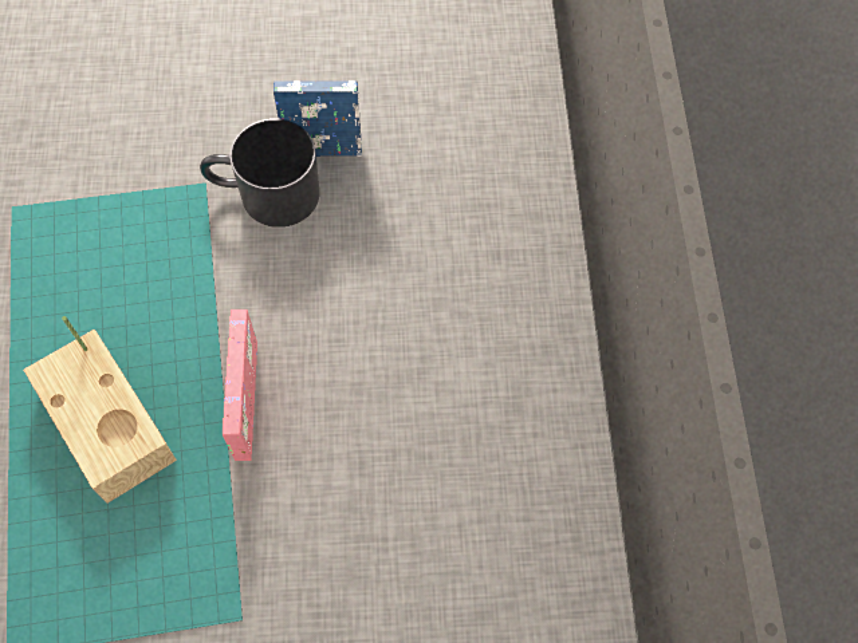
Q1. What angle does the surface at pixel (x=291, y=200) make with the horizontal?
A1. 89 deg

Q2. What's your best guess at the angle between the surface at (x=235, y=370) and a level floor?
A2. 1 deg

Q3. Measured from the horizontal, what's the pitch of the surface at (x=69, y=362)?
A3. 0 deg

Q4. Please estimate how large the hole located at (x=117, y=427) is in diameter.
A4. 1.4 inches

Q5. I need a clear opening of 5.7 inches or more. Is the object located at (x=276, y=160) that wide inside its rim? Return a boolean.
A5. false

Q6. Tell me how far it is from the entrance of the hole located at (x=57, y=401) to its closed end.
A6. 0.3 inches

